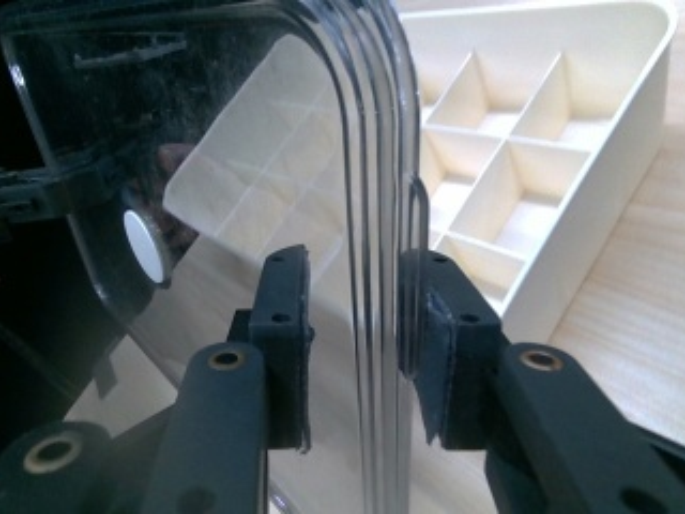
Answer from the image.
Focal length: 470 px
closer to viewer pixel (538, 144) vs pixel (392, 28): pixel (392, 28)
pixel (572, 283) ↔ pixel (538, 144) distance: 7.2 cm
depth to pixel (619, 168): 21.8 cm
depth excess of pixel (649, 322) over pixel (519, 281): 4.2 cm
